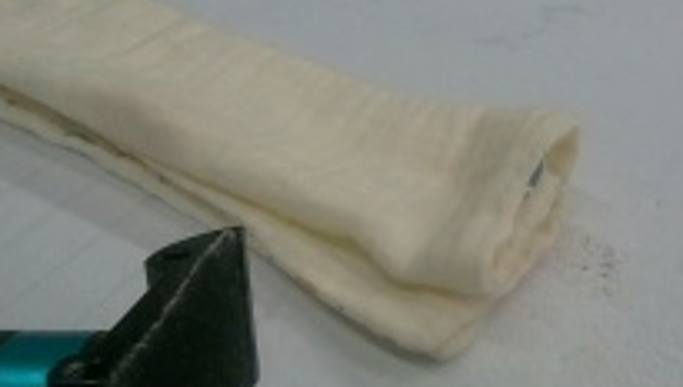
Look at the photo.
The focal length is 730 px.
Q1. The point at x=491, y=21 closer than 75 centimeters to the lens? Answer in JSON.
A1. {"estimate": true}

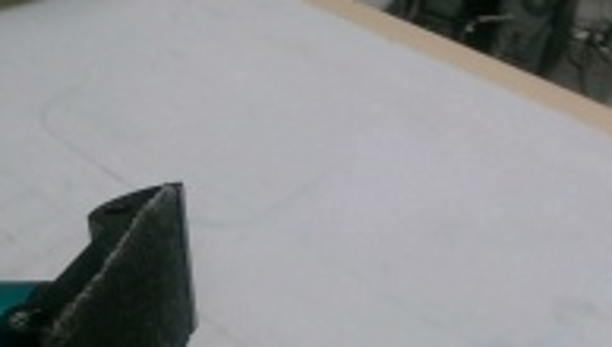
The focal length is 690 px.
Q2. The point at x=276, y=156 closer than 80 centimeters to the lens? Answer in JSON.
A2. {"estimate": true}

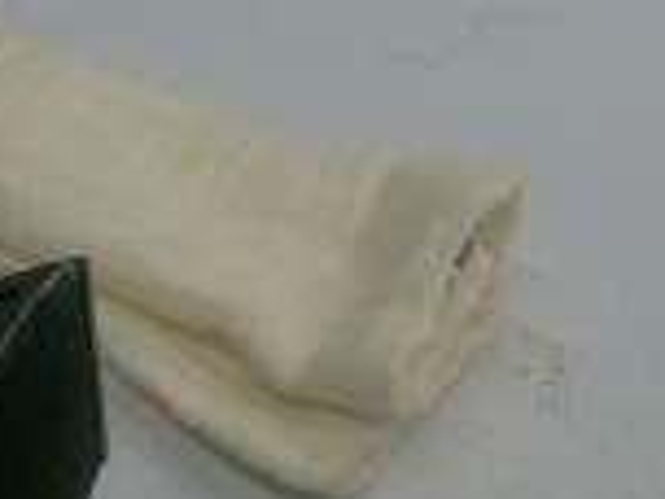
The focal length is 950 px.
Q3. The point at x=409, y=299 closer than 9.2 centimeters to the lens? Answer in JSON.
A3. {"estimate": false}

